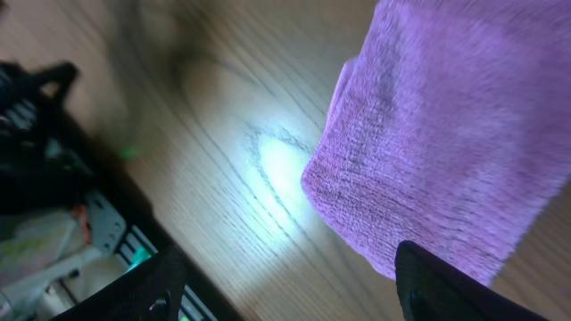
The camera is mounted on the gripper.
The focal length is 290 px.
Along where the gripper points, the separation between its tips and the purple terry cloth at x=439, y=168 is 109 millimetres.
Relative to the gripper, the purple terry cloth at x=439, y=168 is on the right.
